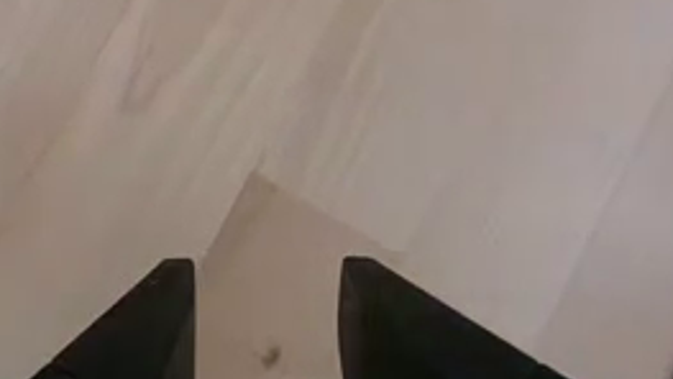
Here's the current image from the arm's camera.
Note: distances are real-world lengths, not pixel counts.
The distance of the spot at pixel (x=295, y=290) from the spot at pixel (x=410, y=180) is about 0.04 metres.
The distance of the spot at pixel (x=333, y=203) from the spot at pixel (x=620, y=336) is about 0.09 metres.
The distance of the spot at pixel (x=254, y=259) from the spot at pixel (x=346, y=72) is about 0.05 metres.
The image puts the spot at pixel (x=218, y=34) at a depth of 0.20 metres.
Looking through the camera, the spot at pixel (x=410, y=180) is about 0.22 metres away.
